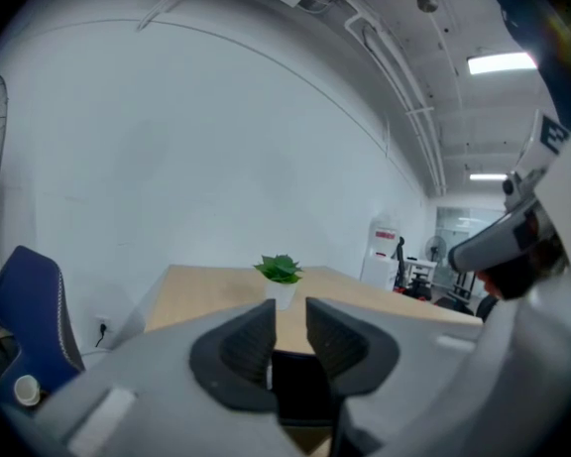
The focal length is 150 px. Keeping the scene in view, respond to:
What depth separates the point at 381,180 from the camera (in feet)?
5.164

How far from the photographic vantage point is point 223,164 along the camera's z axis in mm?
690

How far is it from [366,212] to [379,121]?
1351mm

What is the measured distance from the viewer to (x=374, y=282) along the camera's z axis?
1.343 metres

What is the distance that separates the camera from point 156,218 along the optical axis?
1.812 feet

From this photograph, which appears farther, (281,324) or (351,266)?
(351,266)

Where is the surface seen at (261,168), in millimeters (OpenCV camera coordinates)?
(-136, -339, 798)

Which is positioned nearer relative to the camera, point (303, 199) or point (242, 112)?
point (242, 112)

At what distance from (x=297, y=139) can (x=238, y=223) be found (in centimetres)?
67.1

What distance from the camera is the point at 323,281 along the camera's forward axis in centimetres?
80.4

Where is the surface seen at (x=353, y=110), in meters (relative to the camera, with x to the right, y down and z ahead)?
(0.699, -1.218, 1.222)

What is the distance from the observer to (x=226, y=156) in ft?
2.269

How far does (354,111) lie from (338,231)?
4.159 feet

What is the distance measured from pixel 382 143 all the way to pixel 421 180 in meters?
2.642

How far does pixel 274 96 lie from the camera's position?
77.9 centimetres

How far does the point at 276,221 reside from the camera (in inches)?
34.73

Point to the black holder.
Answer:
(304, 390)

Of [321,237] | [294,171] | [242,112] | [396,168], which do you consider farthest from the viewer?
[396,168]
